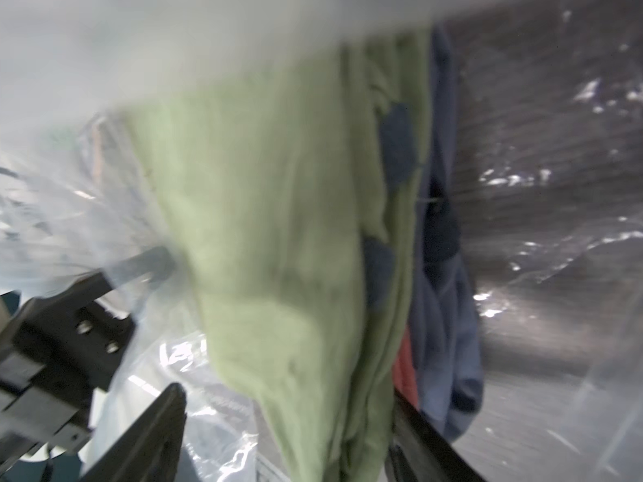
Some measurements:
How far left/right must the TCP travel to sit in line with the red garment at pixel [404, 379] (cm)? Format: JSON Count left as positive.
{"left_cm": -3.7}
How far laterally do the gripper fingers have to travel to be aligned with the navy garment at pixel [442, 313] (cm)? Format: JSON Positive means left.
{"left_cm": -5.5}
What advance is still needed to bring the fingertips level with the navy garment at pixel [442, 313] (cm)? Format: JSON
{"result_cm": 1.7}
